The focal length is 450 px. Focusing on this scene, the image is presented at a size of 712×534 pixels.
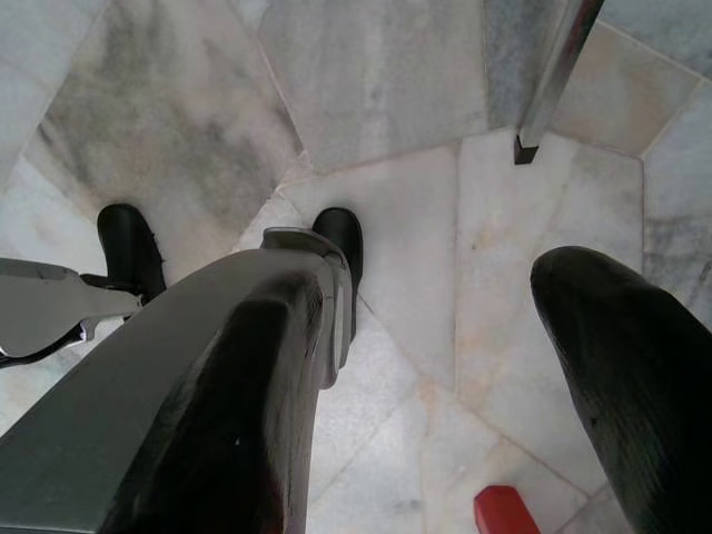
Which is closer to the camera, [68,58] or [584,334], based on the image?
[584,334]

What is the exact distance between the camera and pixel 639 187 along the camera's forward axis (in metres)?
0.586

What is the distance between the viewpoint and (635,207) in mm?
591

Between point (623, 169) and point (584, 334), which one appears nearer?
point (584, 334)

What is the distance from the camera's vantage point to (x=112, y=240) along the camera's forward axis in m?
0.597

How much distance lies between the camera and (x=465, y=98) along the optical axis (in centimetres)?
56.9

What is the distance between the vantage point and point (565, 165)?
22.93 inches

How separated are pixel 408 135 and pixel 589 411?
21.05 inches

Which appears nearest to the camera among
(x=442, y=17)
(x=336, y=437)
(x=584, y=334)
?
(x=584, y=334)

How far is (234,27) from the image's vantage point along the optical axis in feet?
1.856

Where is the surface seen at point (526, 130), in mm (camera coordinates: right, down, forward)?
(202, -156, 537)

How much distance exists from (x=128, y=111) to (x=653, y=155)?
68.3cm

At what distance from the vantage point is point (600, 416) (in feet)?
0.251

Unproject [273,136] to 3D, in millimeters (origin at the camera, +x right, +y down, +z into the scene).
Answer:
(-109, -163, 587)

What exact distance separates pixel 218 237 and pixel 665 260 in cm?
60.1

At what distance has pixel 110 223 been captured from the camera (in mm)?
599

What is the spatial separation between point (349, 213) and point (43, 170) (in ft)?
1.376

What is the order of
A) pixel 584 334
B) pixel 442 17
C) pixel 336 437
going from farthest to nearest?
pixel 336 437
pixel 442 17
pixel 584 334

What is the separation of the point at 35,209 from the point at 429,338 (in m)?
0.572

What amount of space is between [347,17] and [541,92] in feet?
0.837

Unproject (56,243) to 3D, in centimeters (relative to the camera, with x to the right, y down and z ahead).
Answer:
(-41.9, -2.6, 62.7)

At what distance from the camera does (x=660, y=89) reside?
1.846ft
